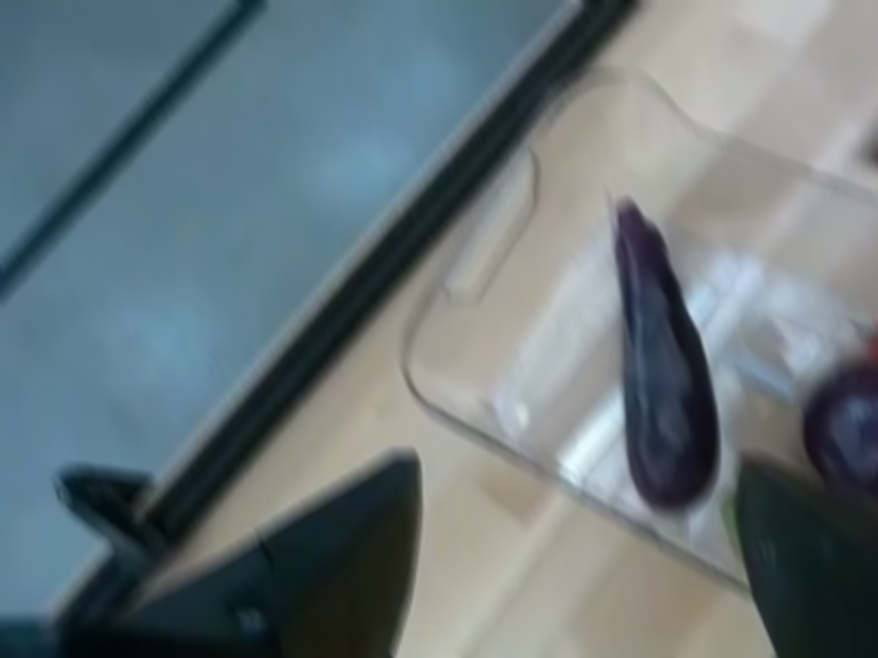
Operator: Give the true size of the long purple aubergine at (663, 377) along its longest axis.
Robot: Roughly 148 millimeters.
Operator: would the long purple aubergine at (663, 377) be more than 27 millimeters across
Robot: yes
